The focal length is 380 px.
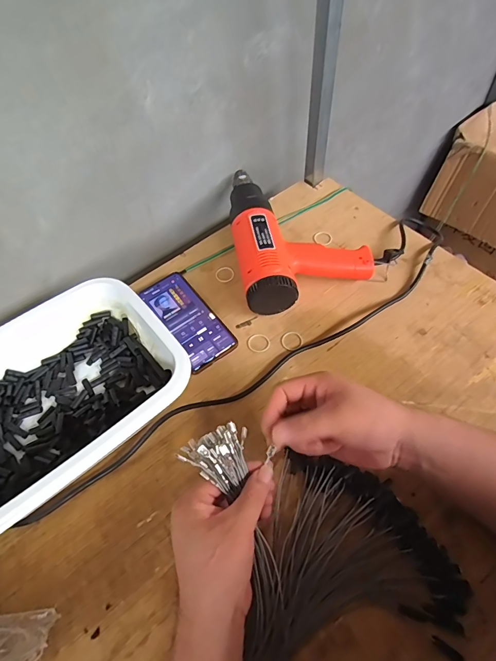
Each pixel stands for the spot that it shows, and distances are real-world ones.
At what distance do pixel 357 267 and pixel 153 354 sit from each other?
304 mm

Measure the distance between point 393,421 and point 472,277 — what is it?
328mm

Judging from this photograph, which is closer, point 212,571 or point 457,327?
point 212,571

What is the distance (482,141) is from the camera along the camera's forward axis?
3.719ft

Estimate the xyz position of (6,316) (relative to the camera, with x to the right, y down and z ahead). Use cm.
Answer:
(-35.7, -2.0, 55.9)

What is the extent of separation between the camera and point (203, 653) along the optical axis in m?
0.28

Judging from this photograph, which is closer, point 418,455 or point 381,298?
point 418,455

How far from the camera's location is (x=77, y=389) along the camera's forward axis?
47.7 centimetres

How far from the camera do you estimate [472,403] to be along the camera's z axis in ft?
1.49

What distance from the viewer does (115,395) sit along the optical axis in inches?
18.21

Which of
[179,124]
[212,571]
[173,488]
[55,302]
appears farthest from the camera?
[179,124]

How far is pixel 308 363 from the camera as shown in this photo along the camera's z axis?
49.9 centimetres

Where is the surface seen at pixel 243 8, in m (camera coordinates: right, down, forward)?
(-0.007, -0.438, 0.514)

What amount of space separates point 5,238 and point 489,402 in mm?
641

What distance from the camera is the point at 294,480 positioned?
420 millimetres

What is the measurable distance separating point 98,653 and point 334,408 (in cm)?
32.1

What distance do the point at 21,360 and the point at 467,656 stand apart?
1.866 ft

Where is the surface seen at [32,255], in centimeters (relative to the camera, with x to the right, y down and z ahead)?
(-30.2, -10.6, 53.0)

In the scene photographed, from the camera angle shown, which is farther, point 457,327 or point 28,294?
point 28,294

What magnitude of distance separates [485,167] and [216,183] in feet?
2.87

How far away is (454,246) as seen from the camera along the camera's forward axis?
1.28 metres

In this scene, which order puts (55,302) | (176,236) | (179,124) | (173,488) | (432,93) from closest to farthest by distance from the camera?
1. (173,488)
2. (55,302)
3. (179,124)
4. (176,236)
5. (432,93)

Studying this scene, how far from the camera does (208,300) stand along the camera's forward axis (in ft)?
1.84
